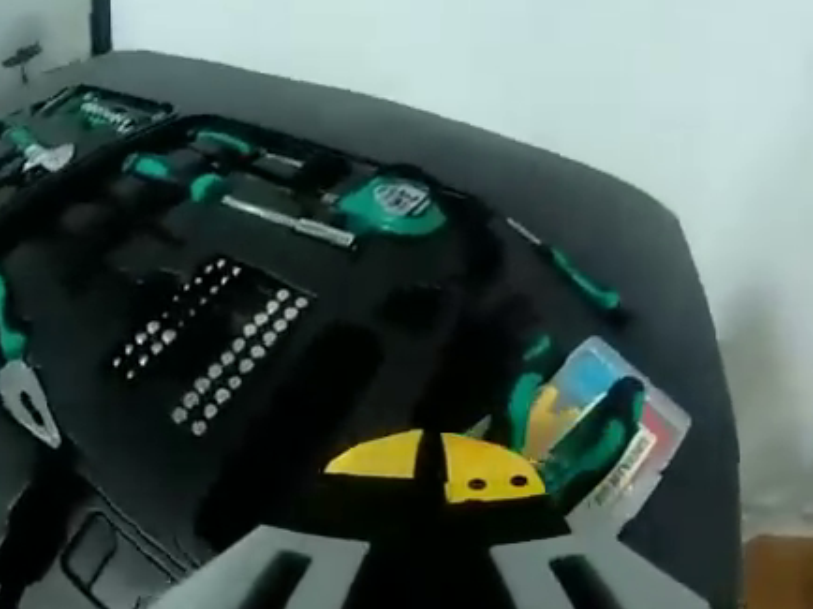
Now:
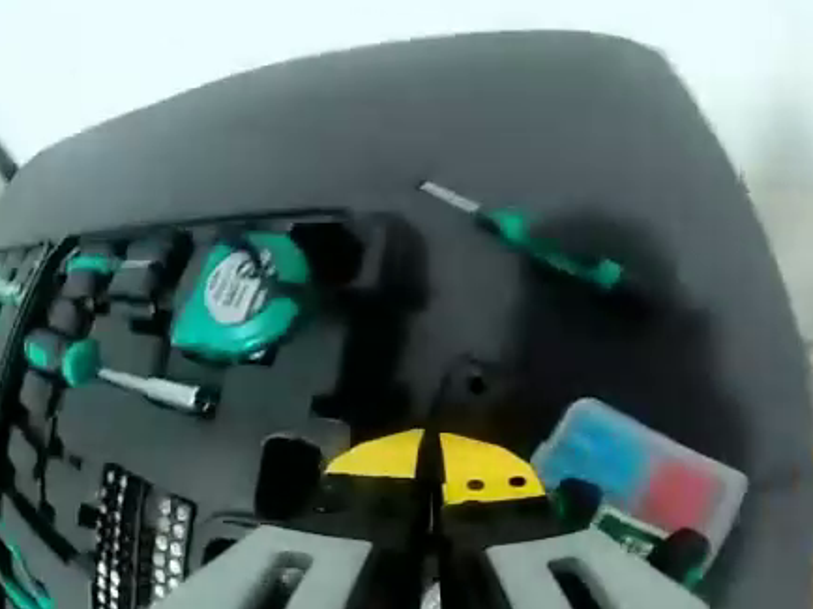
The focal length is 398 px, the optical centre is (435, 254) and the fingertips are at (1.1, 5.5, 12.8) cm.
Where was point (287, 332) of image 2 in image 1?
[427, 235]
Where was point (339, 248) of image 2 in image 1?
[471, 212]
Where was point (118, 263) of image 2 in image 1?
[263, 152]
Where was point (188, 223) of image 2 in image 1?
[344, 155]
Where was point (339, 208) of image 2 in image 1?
[470, 195]
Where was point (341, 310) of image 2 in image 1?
[470, 240]
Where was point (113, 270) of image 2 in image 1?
[257, 153]
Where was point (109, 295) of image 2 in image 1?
[251, 165]
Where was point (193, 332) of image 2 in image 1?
[355, 208]
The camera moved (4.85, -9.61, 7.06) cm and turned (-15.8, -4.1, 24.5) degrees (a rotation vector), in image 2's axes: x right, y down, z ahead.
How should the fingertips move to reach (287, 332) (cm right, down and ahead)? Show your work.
In image 1: (427, 235)
Lens distortion: small
Corrected for the turn = (427, 235) rotated by (15.8, 4.1, -24.5) degrees = (424, 123)
Shift in y = 123 - 332 = -209 px
Pixels from centre = 123 - 254 = -131 px
Depth = (focal length * move down - pixels from centre * move ahead) / shift = (398 * (-9.61) - (-131) * 7.06) / (-209) = (-3824.78 - (-924.86)) / (-209) = -2899.92 / (-209) = 13.9 cm
Right of the camera ≈ -5.5 cm
Down from the camera ≈ 2.9 cm
From the fingertips = (right, down, depth) - fingertips = (-5.5, 2.9, 13.9) - (1.1, 5.5, 12.8) = (-6.6, -2.6, 1.1) cm
Between the fingers? no
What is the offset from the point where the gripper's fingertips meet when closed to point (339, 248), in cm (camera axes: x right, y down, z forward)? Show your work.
In image 1: (471, 212)
Lens distortion: small
Corrected for the turn = (471, 212) rotated by (15.8, 4.1, -24.5) degrees = (456, 78)
Shift in y = 78 - 248 = -170 px
Pixels from centre = 78 - 254 = -176 px
Depth = (focal length * move down - pixels from centre * move ahead) / shift = (398 * (-9.61) - (-176) * 7.06) / (-170) = (-3824.78 - (-1242.56)) / (-170) = -2582.22 / (-170) = 15.2 cm
Right of the camera = (x - centre x) * depth / focal length = (339 - 435) * 15.2 / 398 = -3.7 cm
Down from the camera = (y - centre y) * depth / focal length = (248 - 254) * 15.2 / 398 = -0.2 cm
From the fingertips = (right, down, depth) - fingertips = (-3.7, -0.2, 15.2) - (1.1, 5.5, 12.8) = (-4.8, -5.7, 2.4) cm
Between the fingers? no
